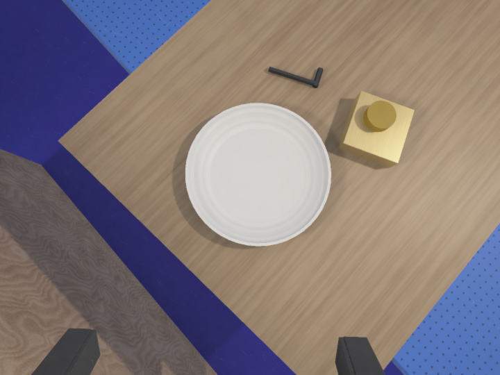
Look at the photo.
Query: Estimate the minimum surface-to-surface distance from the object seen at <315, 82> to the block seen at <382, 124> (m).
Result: 0.047 m
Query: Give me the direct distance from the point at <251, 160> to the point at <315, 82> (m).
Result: 0.122 m
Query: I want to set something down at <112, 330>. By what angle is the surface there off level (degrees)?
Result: 90 degrees
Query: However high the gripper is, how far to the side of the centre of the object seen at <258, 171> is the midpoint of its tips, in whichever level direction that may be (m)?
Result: 0.112 m
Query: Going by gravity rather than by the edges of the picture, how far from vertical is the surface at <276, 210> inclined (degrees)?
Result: 90 degrees
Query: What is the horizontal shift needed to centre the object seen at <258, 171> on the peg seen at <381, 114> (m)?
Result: 0.147 m
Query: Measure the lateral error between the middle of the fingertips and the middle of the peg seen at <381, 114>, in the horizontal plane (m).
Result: 0.233 m
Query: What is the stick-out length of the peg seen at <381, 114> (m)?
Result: 0.012 m
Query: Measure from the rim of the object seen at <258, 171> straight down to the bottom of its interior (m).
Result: 0.013 m
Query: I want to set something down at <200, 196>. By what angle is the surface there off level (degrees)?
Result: 29 degrees
